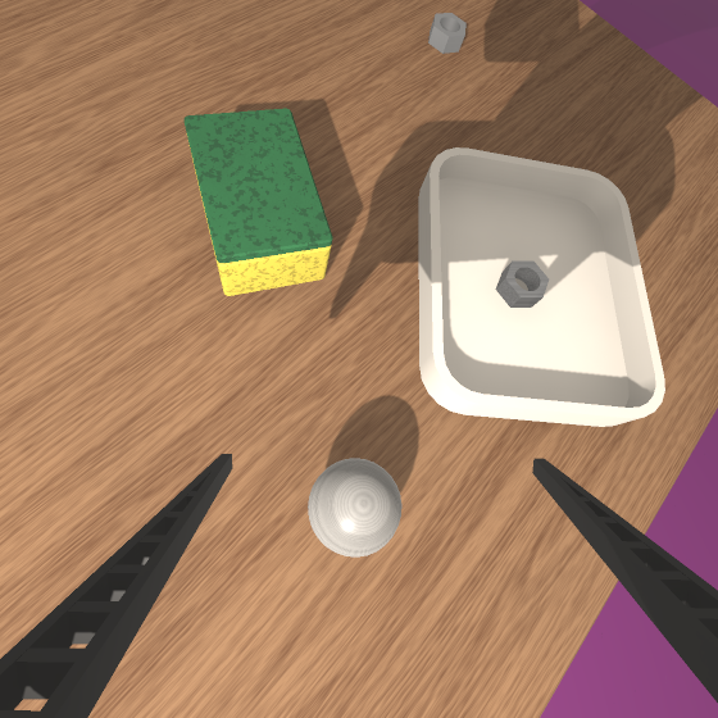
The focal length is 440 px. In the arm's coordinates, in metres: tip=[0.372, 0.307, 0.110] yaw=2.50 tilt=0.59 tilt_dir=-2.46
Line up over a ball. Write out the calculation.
Ball: pixel (354, 508)
Spot straight below the gripper: (359, 476)
Error right in the image ≈ -0.003 m
Error up in the image ≈ -0.013 m
Image right, in the arm's axes = (cos(yaw), sin(yaw)) = (cos(2.50), sin(2.50)) = (-0.801, 0.598)
Image up, in the arm's axes = (-sin(yaw), cos(yaw)) = (-0.598, -0.801)
Move = error right × image right + error up × image up = -0.003 × (-0.801, 0.598) + (-0.013) × (-0.598, -0.801) = (0.010, 0.009) m
New position = tip + move = (0.372, 0.307) + (0.010, 0.009) = (0.382, 0.316) m
Distance to move = √(0.010² + 0.009²) = 0.013 m
Lined up before the move (within 0.02 m)? 0.013 < 0.02, so yes
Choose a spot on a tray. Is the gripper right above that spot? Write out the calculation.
Tray: pixel (551, 336)
Spot straight below the gripper: (359, 476)
Error right in the image ≈ 0.128 m
Error up in the image ≈ 0.093 m
Image right, in the arm's axes = (cos(yaw), sin(yaw)) = (cos(2.50), sin(2.50)) = (-0.801, 0.598)
Image up, in the arm's axes = (-sin(yaw), cos(yaw)) = (-0.598, -0.801)
Move = error right × image right + error up × image up = 0.128 × (-0.801, 0.598) + 0.093 × (-0.598, -0.801) = (-0.158, 0.002) m
New position = tip + move = (0.372, 0.307) + (-0.158, 0.002) = (0.214, 0.309) m
Distance to move = √((-0.158)² + 0.002²) = 0.158 m
Lined up (within 0.02 m)? 0.158 ≥ 0.02, so no
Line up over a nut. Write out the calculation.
Nut: pixel (528, 278)
Spot straight below the gripper: (359, 476)
Error right in the image ≈ 0.114 m
Error up in the image ≈ 0.129 m
Image right, in the arm's axes = (cos(yaw), sin(yaw)) = (cos(2.50), sin(2.50)) = (-0.801, 0.598)
Image up, in the arm's axes = (-sin(yaw), cos(yaw)) = (-0.598, -0.801)
Move = error right × image right + error up × image up = 0.114 × (-0.801, 0.598) + 0.129 × (-0.598, -0.801) = (-0.168, -0.035) m
New position = tip + move = (0.372, 0.307) + (-0.168, -0.035) = (0.204, 0.272) m
Distance to move = √((-0.168)² + (-0.035)²) = 0.172 m
Lined up before the move (within 0.02 m)? 0.172 ≥ 0.02, so no
